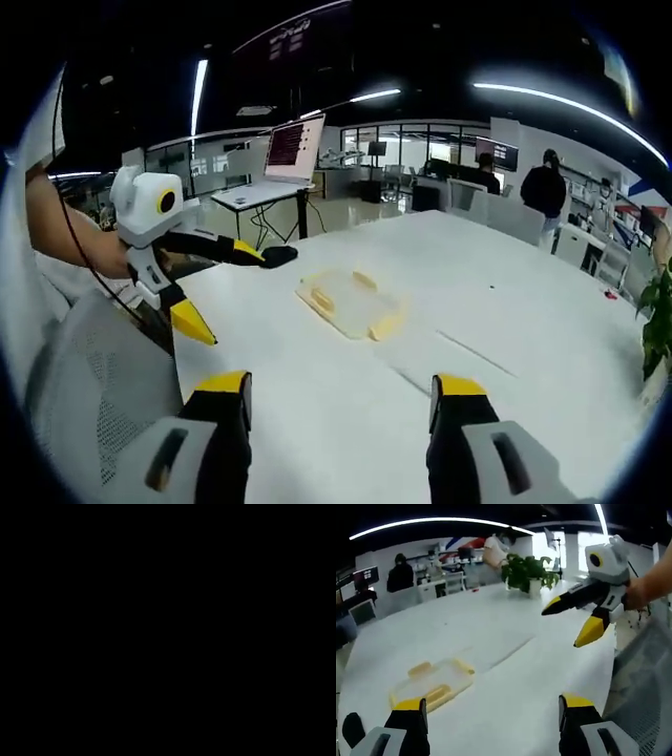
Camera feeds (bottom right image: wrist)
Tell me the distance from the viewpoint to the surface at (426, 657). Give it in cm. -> 33.5 centimetres
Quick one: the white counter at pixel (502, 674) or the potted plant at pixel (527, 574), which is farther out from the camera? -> the potted plant
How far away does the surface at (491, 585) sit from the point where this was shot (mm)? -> 1347 millimetres
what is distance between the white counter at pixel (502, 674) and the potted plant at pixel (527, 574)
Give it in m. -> 0.642 metres
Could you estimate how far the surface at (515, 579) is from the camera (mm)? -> 824 millimetres
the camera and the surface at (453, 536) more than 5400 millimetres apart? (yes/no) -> no
